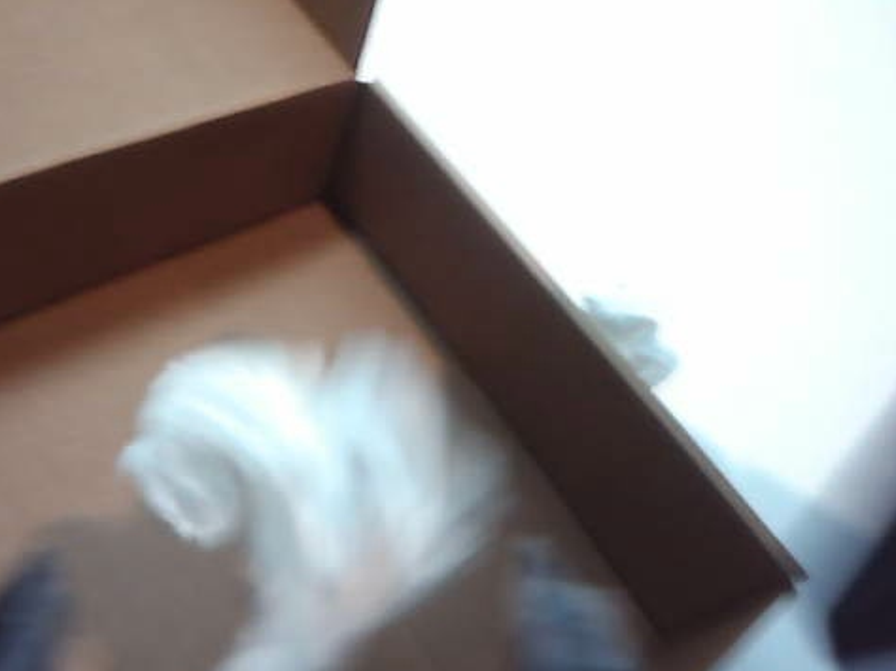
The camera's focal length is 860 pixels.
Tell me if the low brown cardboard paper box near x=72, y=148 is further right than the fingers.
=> no
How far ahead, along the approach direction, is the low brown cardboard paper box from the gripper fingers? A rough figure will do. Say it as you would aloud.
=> one hundred fifty millimetres
